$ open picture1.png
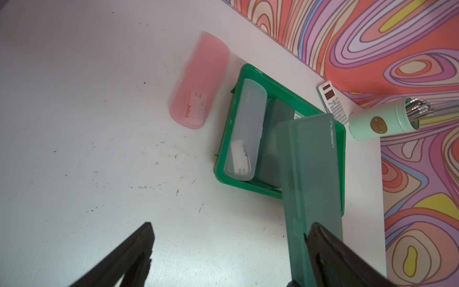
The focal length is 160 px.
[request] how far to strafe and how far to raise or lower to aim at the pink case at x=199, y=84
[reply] Left 6.5 centimetres, then up 3.5 centimetres.
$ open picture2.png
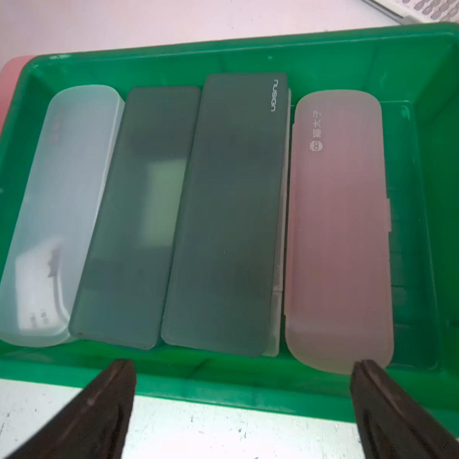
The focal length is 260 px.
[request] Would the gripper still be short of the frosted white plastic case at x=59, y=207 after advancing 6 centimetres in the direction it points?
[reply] Yes.
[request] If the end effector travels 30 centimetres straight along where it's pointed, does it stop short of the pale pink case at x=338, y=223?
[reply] No.
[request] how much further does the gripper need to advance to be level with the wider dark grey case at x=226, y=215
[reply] Roughly 11.5 centimetres.
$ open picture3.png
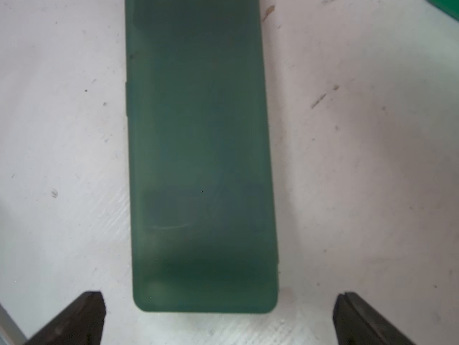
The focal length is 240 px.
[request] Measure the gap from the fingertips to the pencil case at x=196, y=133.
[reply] Roughly 7.5 centimetres.
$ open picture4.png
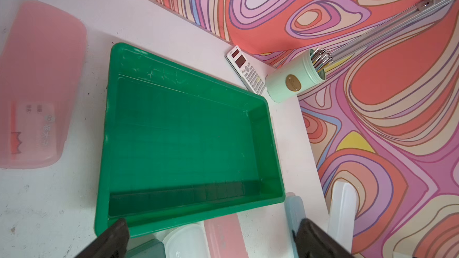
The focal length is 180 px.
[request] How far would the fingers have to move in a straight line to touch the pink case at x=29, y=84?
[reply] Roughly 27.8 centimetres.
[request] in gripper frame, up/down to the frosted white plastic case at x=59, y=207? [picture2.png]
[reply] Up 0.5 centimetres.
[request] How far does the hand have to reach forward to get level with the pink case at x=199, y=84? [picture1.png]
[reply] Roughly 29.3 centimetres.
